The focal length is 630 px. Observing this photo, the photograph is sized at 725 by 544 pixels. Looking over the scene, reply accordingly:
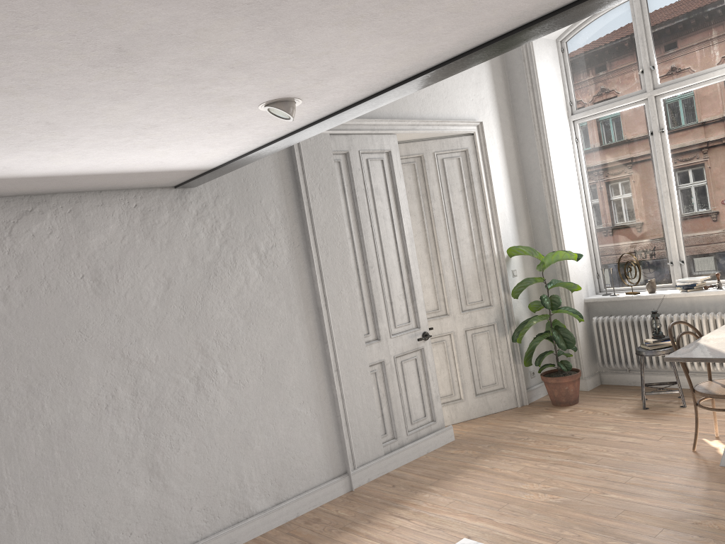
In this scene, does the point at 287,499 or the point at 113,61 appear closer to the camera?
the point at 113,61

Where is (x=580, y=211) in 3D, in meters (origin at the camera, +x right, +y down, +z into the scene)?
(2.35, -0.71, 6.79)

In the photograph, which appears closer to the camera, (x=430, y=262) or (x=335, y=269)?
(x=335, y=269)

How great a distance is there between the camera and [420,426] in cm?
554

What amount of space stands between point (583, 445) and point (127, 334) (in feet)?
11.7

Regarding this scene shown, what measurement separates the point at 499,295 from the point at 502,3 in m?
4.73

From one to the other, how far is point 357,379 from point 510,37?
134 inches

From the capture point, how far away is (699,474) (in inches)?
163

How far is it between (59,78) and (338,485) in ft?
12.3

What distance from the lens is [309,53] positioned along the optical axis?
2.00m

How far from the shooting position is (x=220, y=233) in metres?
4.39

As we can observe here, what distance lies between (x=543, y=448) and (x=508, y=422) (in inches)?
33.1

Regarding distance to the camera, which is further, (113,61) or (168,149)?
(168,149)

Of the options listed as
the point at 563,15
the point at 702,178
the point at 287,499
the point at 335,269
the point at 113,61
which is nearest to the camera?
the point at 113,61

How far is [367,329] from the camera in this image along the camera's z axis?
5240 millimetres

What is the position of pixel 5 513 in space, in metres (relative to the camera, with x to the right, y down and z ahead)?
(-1.94, 1.28, 3.42)

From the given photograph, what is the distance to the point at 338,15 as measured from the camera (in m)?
1.73

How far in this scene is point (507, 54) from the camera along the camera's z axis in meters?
6.70

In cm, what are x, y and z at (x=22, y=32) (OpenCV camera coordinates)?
(-81, -58, 150)

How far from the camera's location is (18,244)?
3.56 meters

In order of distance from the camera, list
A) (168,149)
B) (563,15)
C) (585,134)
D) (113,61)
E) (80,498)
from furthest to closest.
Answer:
(585,134) > (80,498) > (168,149) > (563,15) > (113,61)

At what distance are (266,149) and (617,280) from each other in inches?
185

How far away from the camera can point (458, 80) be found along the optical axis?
20.4 ft
